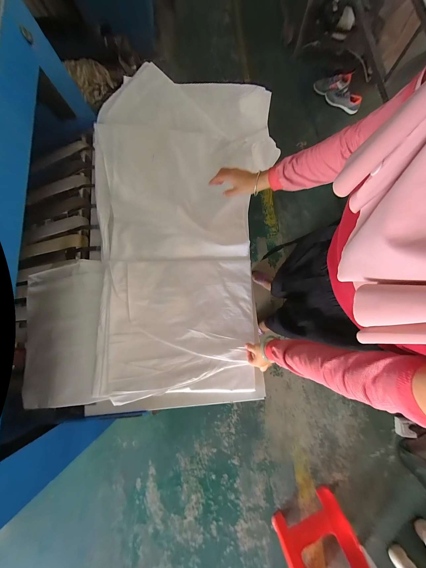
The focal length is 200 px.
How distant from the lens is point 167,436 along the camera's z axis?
1.191 m

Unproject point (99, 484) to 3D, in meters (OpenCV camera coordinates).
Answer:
(-0.650, 1.150, 1.135)

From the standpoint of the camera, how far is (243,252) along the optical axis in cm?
66.0

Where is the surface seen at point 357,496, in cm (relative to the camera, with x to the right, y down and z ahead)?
(80.0, 117.2, 109.4)

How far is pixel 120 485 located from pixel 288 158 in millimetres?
1734

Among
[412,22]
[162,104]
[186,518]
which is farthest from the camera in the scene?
[412,22]

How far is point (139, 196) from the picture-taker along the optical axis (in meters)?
0.650

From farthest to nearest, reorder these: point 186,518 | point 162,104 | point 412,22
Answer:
point 412,22 → point 186,518 → point 162,104

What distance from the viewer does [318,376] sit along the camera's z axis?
38.4cm

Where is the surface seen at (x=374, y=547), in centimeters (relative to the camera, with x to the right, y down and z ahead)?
(85.8, 139.6, 104.9)

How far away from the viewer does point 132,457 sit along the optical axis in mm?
1157

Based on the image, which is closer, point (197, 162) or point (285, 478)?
point (197, 162)

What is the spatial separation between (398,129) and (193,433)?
1.490 m

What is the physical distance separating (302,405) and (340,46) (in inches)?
103.27

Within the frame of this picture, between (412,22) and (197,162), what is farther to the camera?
(412,22)

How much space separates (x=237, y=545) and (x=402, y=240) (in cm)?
172.5

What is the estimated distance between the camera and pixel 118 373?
1.911 feet

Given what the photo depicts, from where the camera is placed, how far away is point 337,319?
0.420 m

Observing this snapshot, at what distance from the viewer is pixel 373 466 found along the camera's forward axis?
112.8cm

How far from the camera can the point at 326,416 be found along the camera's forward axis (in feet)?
3.891

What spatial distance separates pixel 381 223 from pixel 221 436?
1.395m

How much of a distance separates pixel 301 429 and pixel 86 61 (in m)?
2.880
